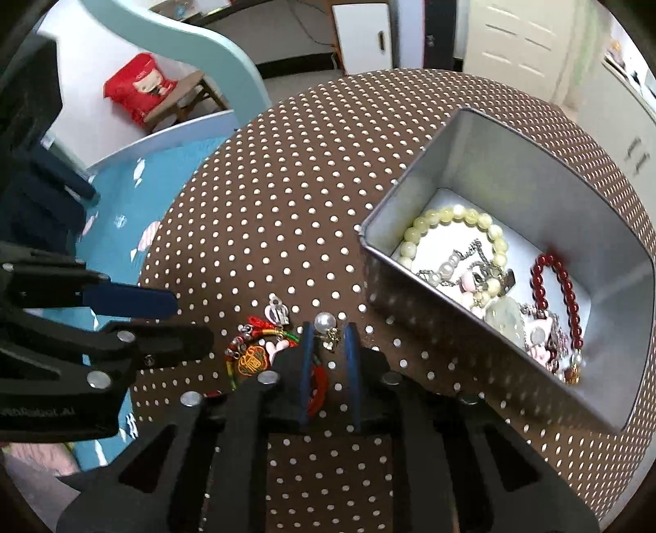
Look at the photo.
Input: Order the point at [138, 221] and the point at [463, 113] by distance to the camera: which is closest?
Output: The point at [463, 113], I think.
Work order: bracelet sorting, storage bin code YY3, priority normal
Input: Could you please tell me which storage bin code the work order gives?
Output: The storage bin code is YY3.
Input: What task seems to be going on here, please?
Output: Apparently putting jewellery into a box
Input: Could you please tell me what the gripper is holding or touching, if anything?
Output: The gripper's jaws are open around a small pile of colourful jewellery, and they don't appear to be holding anything.
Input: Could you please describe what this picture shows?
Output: A robot gripper is over a round table with a brown, white-dotted cover, where a small pile of colourful jewellery lies beside a grey box holding beaded bracelets.
